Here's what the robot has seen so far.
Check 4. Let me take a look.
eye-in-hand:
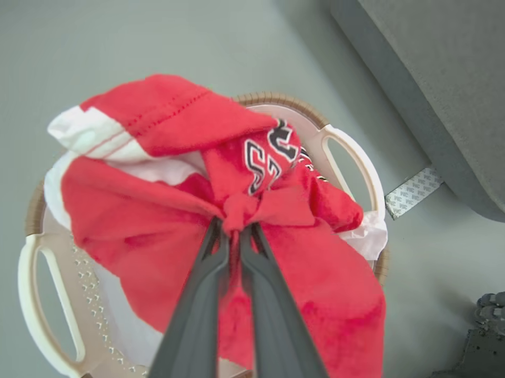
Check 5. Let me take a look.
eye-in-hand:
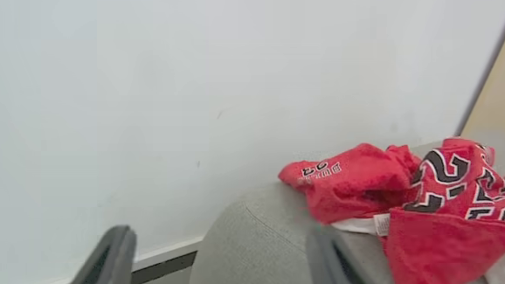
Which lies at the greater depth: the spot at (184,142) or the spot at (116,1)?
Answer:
the spot at (184,142)
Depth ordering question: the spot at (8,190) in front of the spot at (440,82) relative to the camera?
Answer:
yes
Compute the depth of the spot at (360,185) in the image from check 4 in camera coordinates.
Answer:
17.3 inches
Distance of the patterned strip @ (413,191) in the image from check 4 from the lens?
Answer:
18.0 inches
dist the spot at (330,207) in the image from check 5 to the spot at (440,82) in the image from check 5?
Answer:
41.9 inches
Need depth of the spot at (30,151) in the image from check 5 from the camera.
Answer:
22.0 inches
